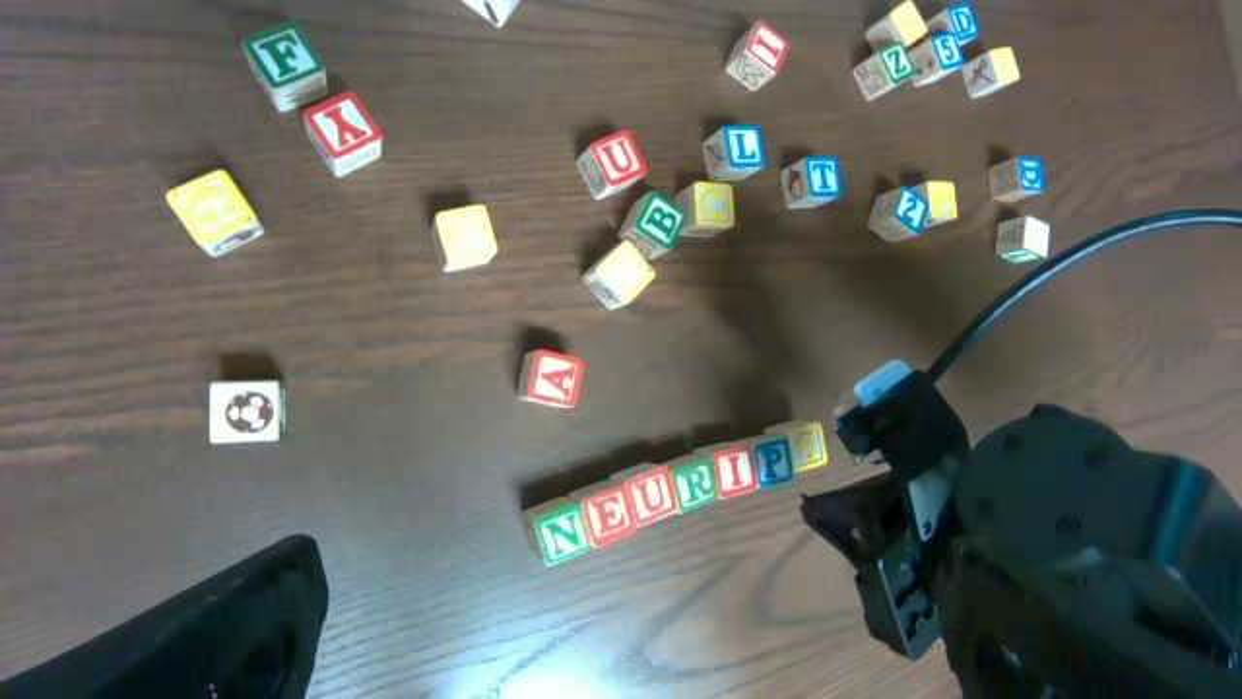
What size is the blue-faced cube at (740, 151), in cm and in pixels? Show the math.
Actual span ≈ 4.2 cm
Endpoints: (704, 158), (763, 147)
Span in the image = √((763 - 704)² + (158 - 147)²) = 60 px
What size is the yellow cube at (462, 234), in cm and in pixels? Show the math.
Actual span ≈ 3.4 cm
Endpoints: (456, 207), (471, 266)
Span in the image = √((471 - 456)² + (266 - 207)²) = 61 px
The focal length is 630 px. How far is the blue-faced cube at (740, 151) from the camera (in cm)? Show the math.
Distance from the camera = focal length · actual span / span in the image = 630 · 4.2 / 60 = 44.1 cm
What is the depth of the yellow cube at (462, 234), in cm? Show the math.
Distance from the camera = focal length · actual span / span in the image = 630 · 3.4 / 61 = 35.1 cm
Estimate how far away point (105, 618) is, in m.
0.312
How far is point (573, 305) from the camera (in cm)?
41.7
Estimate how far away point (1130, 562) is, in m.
0.189
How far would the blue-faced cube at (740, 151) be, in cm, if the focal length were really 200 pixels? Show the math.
Distance from the camera = focal length · actual span / span in the image = 200 · 4.2 / 60 = 14.0 cm
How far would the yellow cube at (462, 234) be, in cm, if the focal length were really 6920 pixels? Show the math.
Distance from the camera = focal length · actual span / span in the image = 6920 · 3.4 / 61 = 385.7 cm
